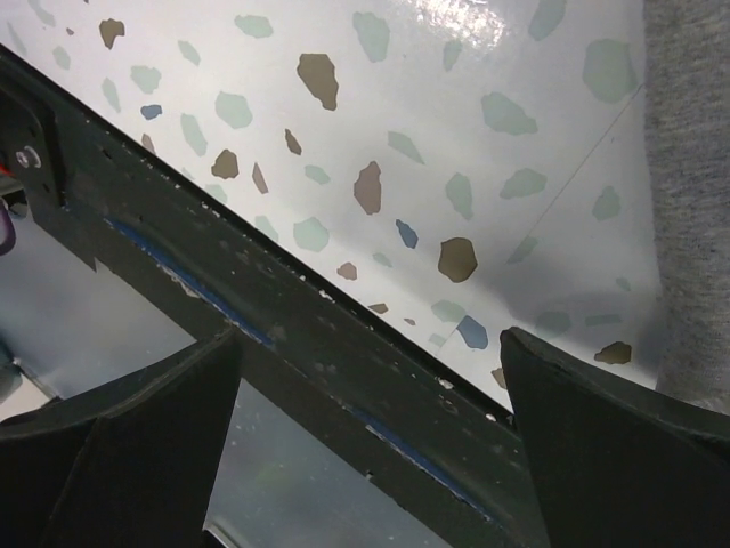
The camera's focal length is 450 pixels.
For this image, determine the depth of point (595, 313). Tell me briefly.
14.3 cm, roughly.
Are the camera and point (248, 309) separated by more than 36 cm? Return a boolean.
false
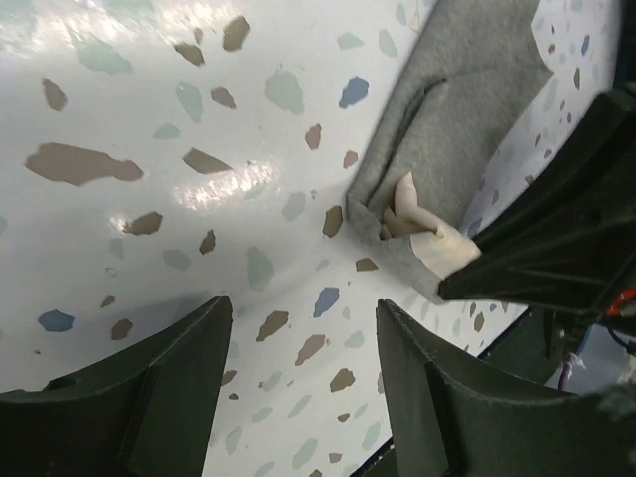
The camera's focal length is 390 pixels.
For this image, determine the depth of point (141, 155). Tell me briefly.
13.0 cm, roughly.
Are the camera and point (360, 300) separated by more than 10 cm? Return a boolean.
true
